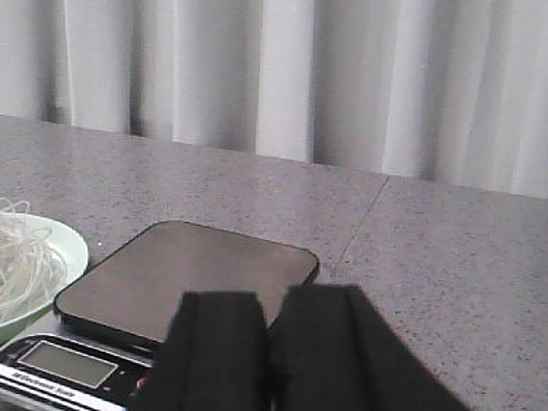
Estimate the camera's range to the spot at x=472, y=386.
Its depth is about 43.9 cm.
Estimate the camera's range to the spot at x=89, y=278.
Its depth is about 46.2 cm.
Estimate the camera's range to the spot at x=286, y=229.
Its depth is about 62.5 cm.
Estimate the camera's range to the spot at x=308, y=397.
Its depth is about 8.4 cm.
